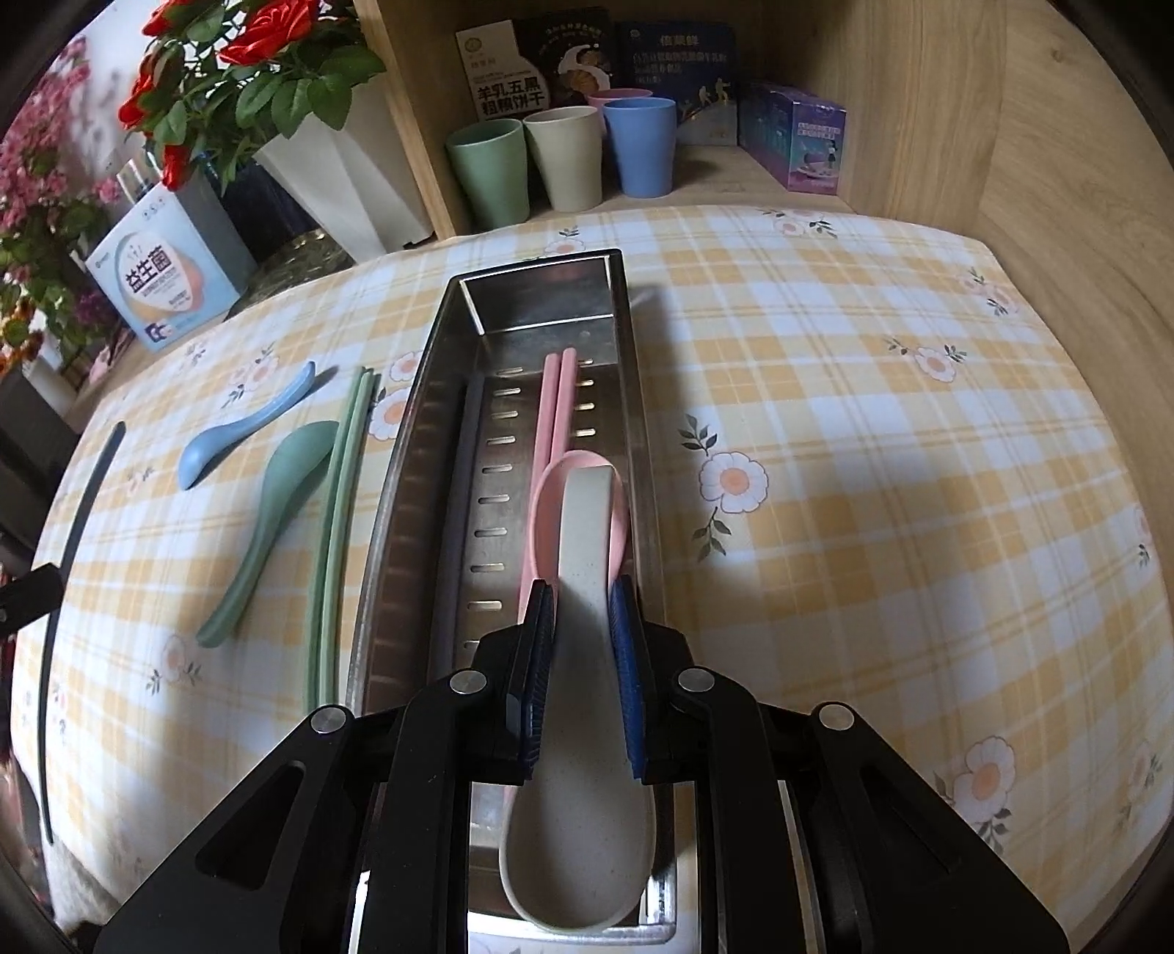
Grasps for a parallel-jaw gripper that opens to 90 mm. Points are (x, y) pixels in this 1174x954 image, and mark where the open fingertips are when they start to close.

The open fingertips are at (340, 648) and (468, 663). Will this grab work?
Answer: No

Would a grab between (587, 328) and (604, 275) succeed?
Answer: Yes

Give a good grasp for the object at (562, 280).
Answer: [[592, 412], [668, 409]]

